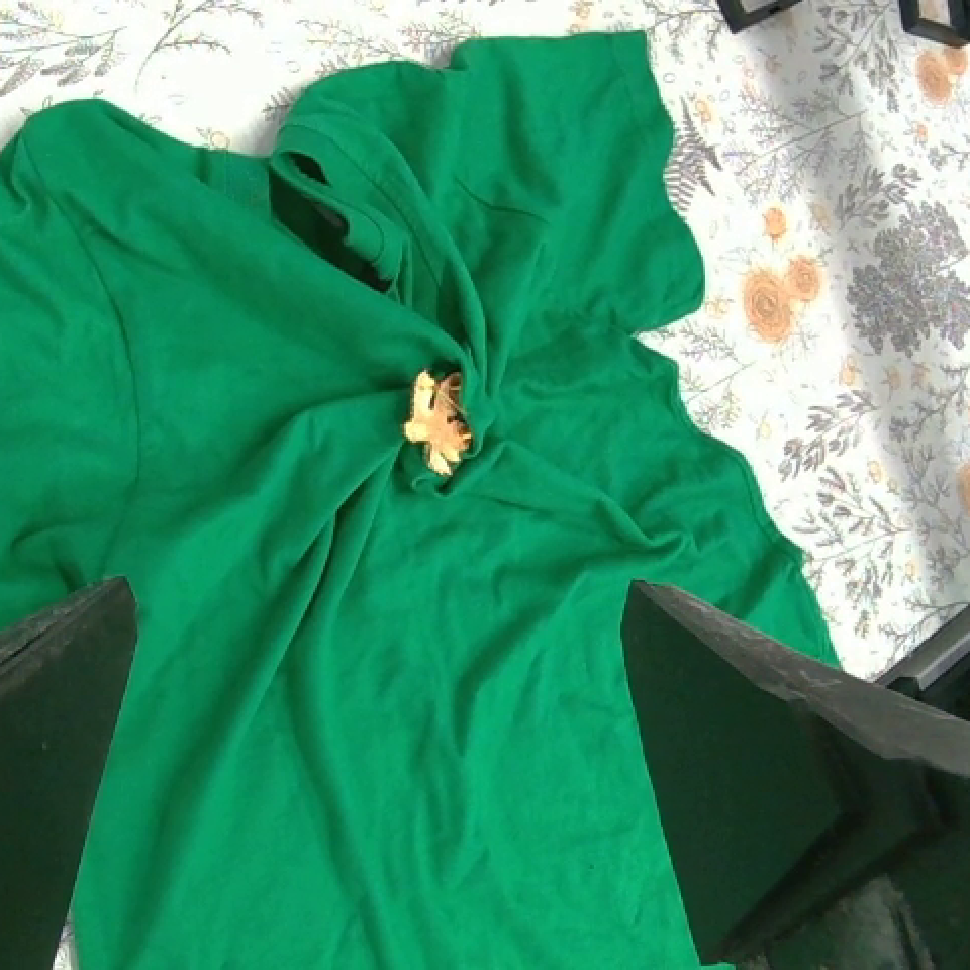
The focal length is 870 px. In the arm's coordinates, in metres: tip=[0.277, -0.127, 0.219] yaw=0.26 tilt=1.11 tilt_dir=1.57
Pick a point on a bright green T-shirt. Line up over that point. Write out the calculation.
Bright green T-shirt: pixel (61, 389)
Spot straight below the gripper: (143, 626)
Error right in the picture ≈ -0.036 m
Error up in the picture ≈ 0.087 m
Picture right, in the arm's axes = (cos(yaw), sin(yaw)) = (cos(0.26), sin(0.26)) = (0.966, 0.257)
Picture up, in the arm's axes = (-sin(yaw), cos(yaw)) = (-0.257, 0.966)
Move = error right × picture right + error up × picture up = -0.036 × (0.966, 0.257) + 0.087 × (-0.257, 0.966) = (-0.057, 0.075) m
Goal = tip + move = (0.277, -0.127) + (-0.057, 0.075) = (0.220, -0.052) m
Distance to move = √((-0.057)² + 0.075²) = 0.094 m
Lined up to begin with (within 0.02 m)? 0.094 ≥ 0.02, so no
